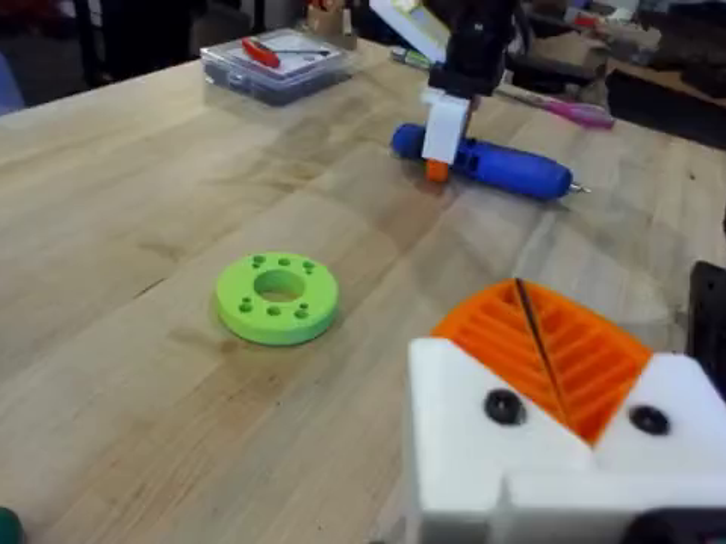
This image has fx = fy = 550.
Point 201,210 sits 0.507 m from the camera.
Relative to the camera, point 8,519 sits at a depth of 0.250 m.
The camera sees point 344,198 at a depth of 0.558 m.
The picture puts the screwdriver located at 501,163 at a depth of 0.593 m.
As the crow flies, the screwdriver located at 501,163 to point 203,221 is 0.316 m.
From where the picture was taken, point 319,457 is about 0.319 m away.
